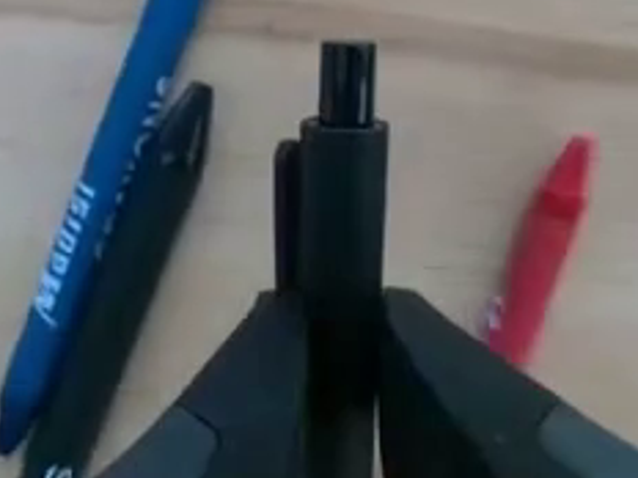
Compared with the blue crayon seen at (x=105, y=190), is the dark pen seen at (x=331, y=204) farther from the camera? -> no
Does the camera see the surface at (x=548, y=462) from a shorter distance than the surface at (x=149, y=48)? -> yes
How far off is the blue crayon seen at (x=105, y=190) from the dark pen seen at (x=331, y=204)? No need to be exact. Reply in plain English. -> From the dark pen seen at (x=331, y=204) to the blue crayon seen at (x=105, y=190) it is 51 millimeters.
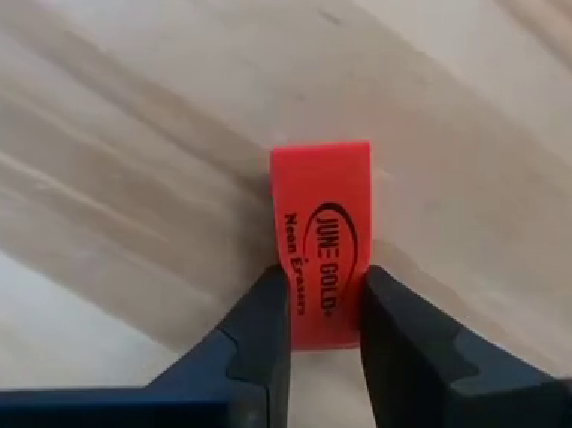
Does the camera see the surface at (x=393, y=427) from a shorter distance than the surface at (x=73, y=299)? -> yes
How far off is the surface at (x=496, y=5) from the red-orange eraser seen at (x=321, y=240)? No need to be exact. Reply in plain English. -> From the red-orange eraser seen at (x=321, y=240) to the surface at (x=496, y=5) it is 58 millimeters.
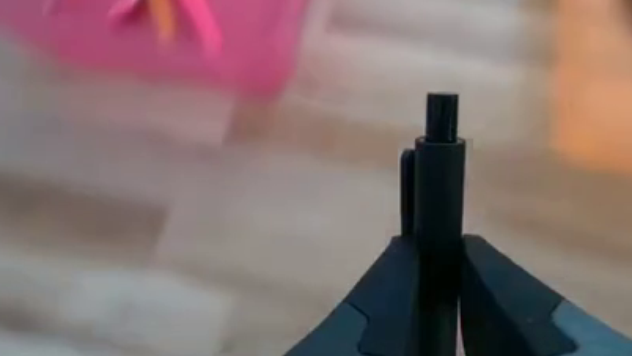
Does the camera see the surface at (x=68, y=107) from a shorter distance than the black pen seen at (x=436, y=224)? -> no
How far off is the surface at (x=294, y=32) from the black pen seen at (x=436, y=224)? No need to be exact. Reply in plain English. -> From the black pen seen at (x=436, y=224) to the surface at (x=294, y=32) it is 274 millimeters.
